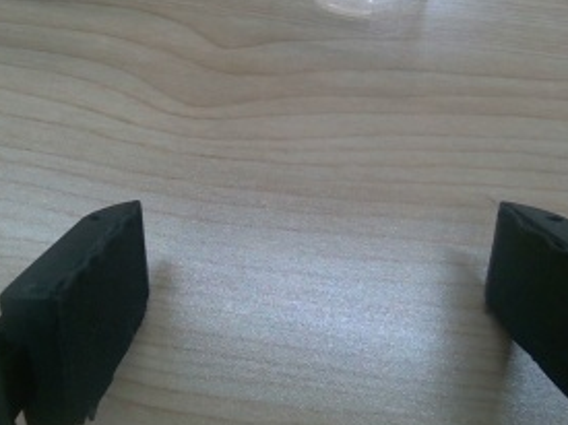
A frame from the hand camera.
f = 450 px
Measure the straight-line distance from the surface at column 240, row 355 to the surface at column 91, row 180.
(a) 6 cm
(b) 10 cm
a

Let me know the depth of the surface at column 91, row 180.
(a) 23 cm
(b) 12 cm
b

Give me the range from the camera to the surface at column 500, row 333.
(a) 20 cm
(b) 10 cm
b

Compared to the surface at column 240, row 355, how much farther from the lens is the surface at column 389, row 141? A rough figure will do.
3 cm

